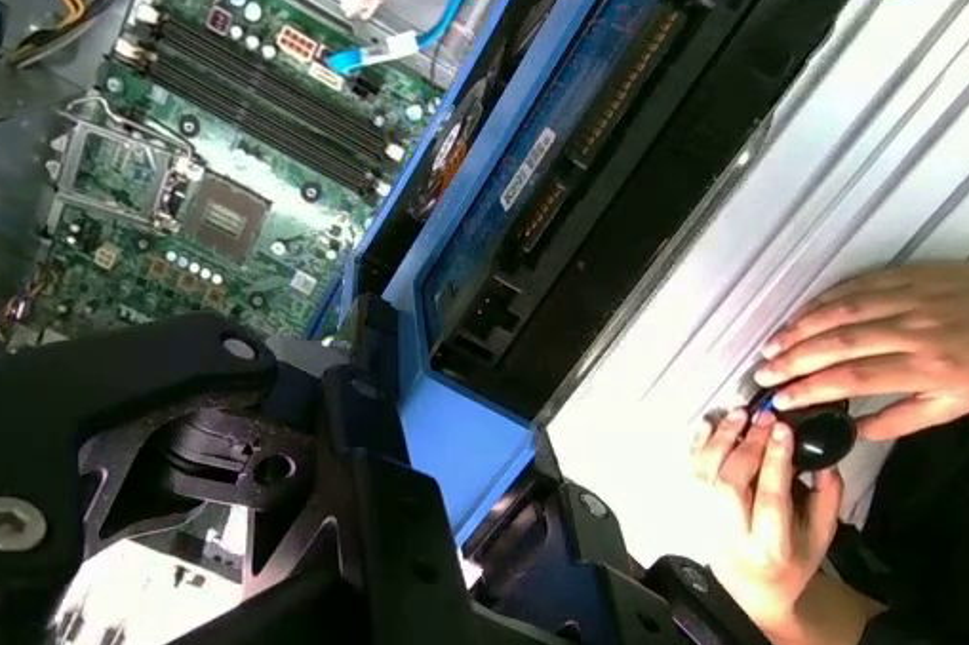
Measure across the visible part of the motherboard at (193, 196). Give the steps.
Actual size ≈ 16.2 cm
Edge pixels: (71, 126), (333, 277)
Size in pixels = √((333 − 71)² + (277 − 126)²) = 302 px
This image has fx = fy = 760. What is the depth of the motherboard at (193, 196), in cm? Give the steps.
Depth = focal length × actual size / size in pixels = 760 × 16.2 / 302 = 40.8 cm
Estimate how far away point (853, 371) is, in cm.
44.1
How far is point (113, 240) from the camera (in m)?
0.446
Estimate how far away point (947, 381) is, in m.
0.433
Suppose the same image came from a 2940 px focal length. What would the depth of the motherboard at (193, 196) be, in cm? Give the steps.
Depth = focal length × actual size / size in pixels = 2940 × 16.2 / 302 = 157.7 cm
